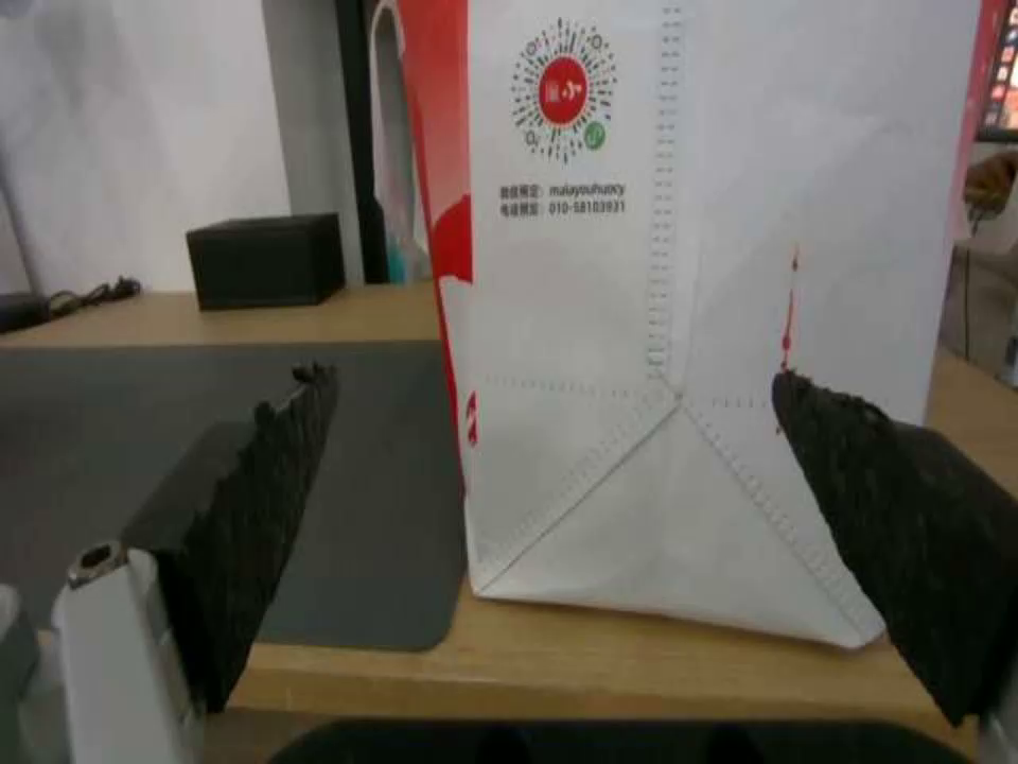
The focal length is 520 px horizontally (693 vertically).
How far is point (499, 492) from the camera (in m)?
0.26
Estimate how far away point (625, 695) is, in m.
0.24
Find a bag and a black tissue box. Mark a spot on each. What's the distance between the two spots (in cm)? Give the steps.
Bag: at (687, 200), depth ≈ 20.9 cm
Black tissue box: at (259, 261), depth ≈ 78.8 cm
Gap across the image ≈ 45.8 cm
Depth gap = 78.8 - 20.9 = 57.9 cm
Straight-line distance = √(gap across the image² + depth gap²) = √(45.8² + 57.9²) = 73.8 cm
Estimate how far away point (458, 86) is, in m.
0.23
